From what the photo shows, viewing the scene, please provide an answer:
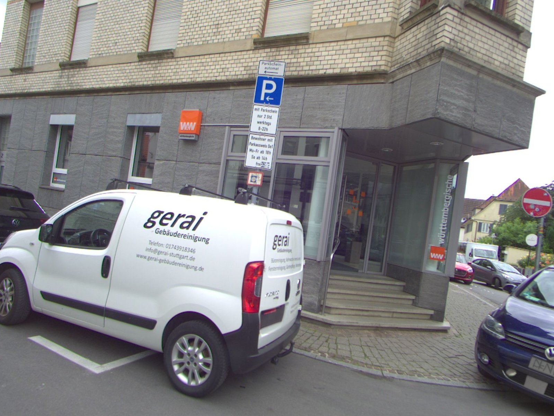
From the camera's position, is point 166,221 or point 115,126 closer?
point 166,221

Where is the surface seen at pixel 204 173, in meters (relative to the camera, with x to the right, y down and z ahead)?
(-1.46, -0.66, 6.80)

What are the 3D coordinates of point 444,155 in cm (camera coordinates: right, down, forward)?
(316, -94, 659)

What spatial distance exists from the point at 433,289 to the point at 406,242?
118 cm

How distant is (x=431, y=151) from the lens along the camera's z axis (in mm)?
6258

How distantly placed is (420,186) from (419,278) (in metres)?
1.77

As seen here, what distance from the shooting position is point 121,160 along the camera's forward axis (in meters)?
7.89

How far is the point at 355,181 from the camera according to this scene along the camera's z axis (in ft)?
40.8

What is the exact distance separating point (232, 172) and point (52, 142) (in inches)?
232

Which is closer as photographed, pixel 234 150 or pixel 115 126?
pixel 234 150

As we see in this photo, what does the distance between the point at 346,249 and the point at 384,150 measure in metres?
4.90

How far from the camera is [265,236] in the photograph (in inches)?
117

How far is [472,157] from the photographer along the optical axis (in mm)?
6355

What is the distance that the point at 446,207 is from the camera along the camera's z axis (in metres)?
6.63

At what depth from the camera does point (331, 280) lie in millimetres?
6349

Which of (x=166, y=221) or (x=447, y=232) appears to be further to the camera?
(x=447, y=232)

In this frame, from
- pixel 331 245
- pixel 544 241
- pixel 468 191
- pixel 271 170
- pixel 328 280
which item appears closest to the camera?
pixel 271 170

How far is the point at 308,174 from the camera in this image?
12.5 metres

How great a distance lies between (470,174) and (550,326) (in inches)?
132

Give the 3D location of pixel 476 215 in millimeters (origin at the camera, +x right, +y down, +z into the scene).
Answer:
(32954, 1290, 57651)

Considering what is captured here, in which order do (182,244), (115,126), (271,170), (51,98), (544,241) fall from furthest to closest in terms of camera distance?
1. (544,241)
2. (51,98)
3. (115,126)
4. (271,170)
5. (182,244)

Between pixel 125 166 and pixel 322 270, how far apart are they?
5.29 metres

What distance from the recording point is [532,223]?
3742cm
